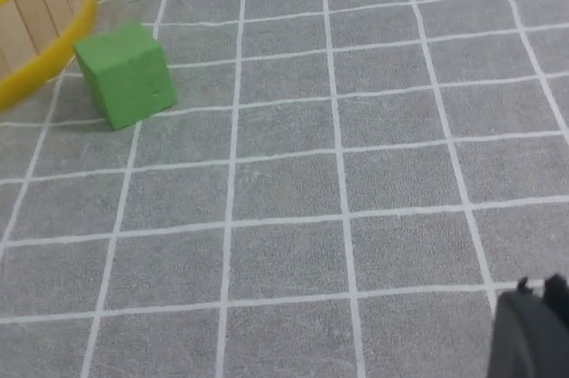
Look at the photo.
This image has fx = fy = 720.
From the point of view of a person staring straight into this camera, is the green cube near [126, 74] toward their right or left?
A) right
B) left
A)

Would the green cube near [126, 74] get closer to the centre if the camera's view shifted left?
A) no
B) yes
B)

